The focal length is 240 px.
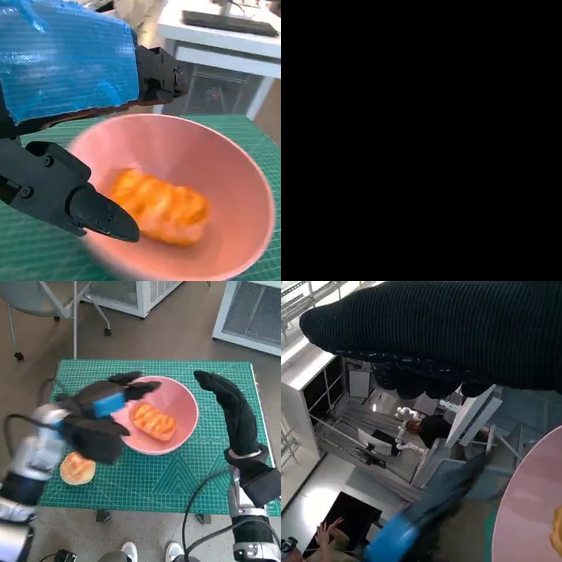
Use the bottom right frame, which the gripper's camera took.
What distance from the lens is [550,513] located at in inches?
12.18

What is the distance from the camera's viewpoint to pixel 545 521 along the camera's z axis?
31.0 cm

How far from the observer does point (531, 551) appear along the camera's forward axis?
29.3 cm

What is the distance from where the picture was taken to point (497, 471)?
1164 mm

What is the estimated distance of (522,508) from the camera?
1.049ft
